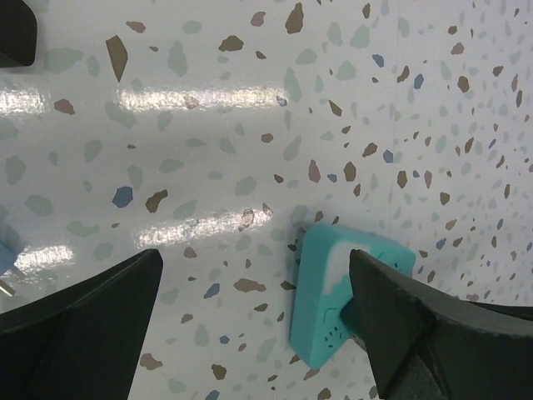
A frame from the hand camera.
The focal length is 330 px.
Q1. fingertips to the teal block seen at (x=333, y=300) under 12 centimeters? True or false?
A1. false

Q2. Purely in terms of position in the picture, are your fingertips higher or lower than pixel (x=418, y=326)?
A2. higher

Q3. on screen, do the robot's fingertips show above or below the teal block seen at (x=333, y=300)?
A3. above

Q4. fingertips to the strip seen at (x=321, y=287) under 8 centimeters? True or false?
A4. false

